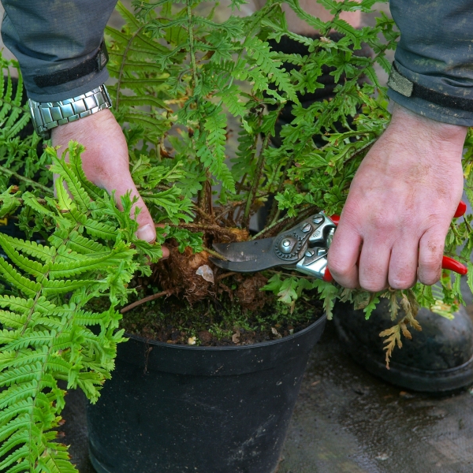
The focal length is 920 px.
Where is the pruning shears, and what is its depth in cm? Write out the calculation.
Position in the image: (298, 248)
Opposite edges: (210, 258), (466, 210)
Apparent size = √((466 − 210)² + (258 − 210)²) = 260 px
Actual size ≈ 20.4 cm
Depth = focal length × actual size / apparent size = 920 × 20.4 / 260 = 72.2 cm
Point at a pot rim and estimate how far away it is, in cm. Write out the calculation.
Position in the image: (231, 348)
Opposite edges: (125, 337), (325, 321)
Apparent size = √((325 − 125)² + (337 − 321)²) = 201 px
Actual size ≈ 16.5 cm
Depth = focal length × actual size / apparent size = 920 × 16.5 / 201 = 75.5 cm
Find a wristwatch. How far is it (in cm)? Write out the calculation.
Position in the image: (67, 109)
Opposite edges: (33, 121), (109, 96)
Apparent size = √((109 − 33)² + (121 − 96)²) = 80 px
Actual size ≈ 6.0 cm
Depth = focal length × actual size / apparent size = 920 × 6.0 / 80 = 69.0 cm
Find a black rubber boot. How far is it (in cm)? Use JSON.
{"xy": [417, 354], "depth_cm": 95.4}
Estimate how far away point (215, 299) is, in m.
0.763
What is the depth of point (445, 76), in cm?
62.9
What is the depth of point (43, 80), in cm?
67.4
